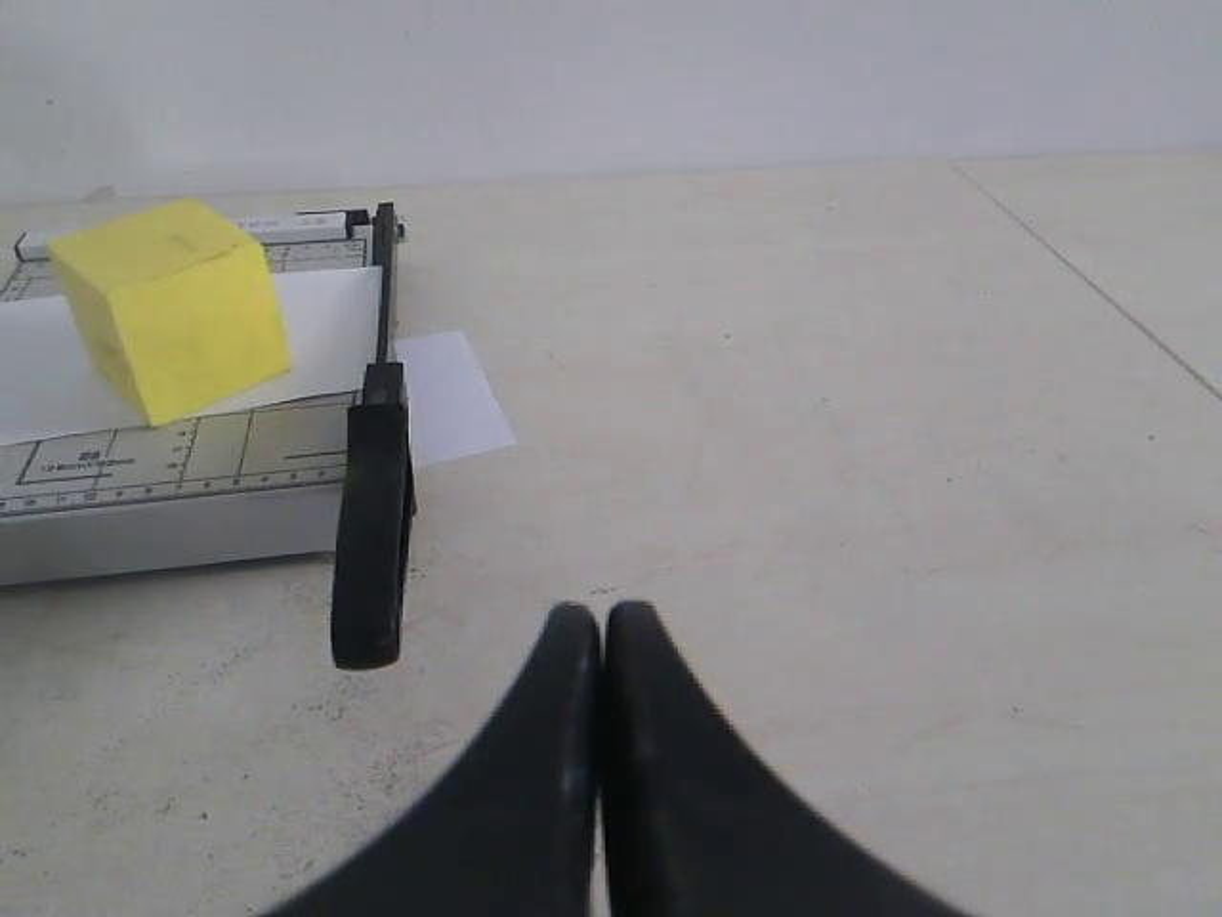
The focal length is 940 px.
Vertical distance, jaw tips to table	171 millimetres.
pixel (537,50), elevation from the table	90 millimetres.
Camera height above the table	269 millimetres.
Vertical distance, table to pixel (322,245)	38 millimetres.
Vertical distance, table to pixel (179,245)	99 millimetres.
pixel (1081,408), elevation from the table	0 millimetres.
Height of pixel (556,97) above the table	59 millimetres.
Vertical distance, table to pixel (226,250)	100 millimetres.
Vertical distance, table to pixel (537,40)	96 millimetres.
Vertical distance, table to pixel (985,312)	0 millimetres.
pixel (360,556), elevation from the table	66 millimetres.
